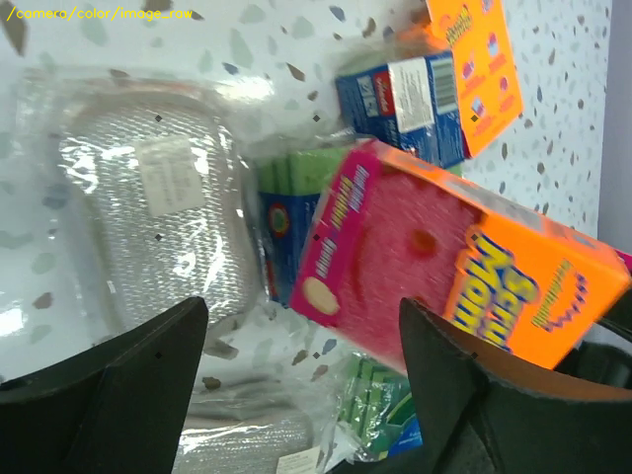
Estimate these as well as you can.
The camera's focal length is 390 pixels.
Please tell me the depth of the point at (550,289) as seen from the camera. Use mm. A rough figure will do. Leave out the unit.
171
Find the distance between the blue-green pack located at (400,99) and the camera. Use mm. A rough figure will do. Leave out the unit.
281
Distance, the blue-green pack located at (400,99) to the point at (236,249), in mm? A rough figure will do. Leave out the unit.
161
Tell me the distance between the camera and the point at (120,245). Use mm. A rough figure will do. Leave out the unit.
199
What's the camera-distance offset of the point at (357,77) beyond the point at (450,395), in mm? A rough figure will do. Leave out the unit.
203
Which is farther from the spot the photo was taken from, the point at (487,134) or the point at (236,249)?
point at (487,134)
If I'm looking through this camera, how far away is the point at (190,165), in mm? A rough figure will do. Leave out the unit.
210
